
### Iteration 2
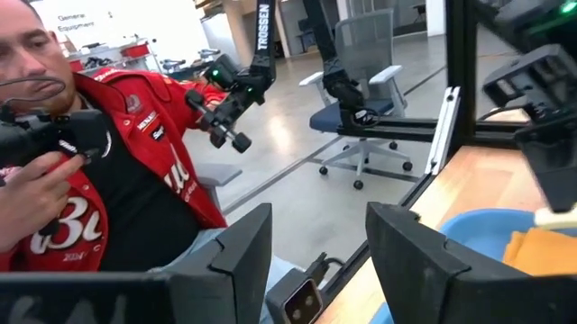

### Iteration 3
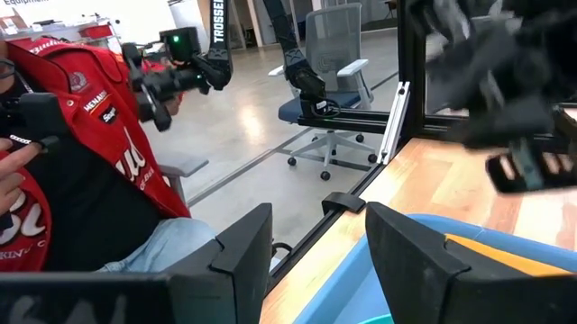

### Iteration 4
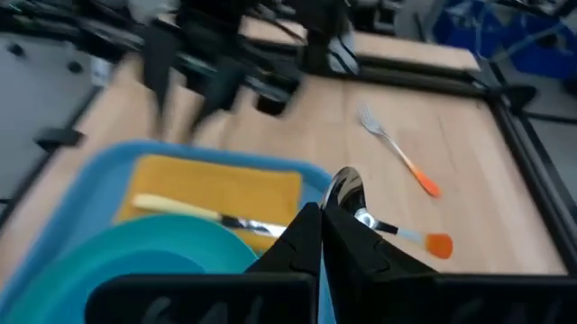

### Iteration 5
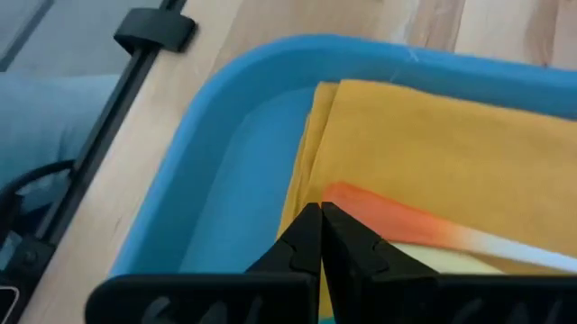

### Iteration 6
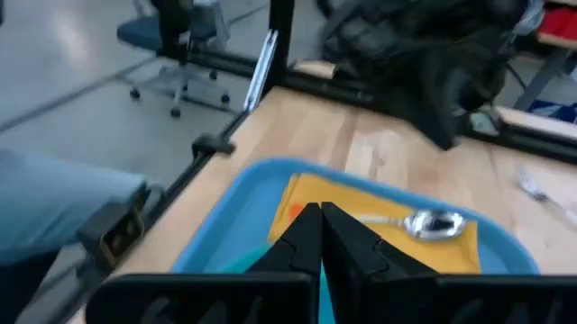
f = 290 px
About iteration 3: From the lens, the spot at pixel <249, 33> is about 5.98 meters away.
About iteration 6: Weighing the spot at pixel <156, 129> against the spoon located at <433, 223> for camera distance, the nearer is the spoon located at <433, 223>.
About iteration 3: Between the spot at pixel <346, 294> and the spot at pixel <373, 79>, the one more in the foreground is the spot at pixel <346, 294>.
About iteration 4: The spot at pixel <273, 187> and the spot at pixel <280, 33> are 0.38 meters apart.
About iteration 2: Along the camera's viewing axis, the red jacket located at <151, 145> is 0.63 meters out.
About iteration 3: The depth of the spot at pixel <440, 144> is 0.51 meters.
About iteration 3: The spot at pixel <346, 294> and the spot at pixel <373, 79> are 3.69 meters apart.
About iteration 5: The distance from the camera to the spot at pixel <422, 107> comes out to 0.13 meters.
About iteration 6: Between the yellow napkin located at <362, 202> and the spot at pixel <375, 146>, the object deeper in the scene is the spot at pixel <375, 146>.
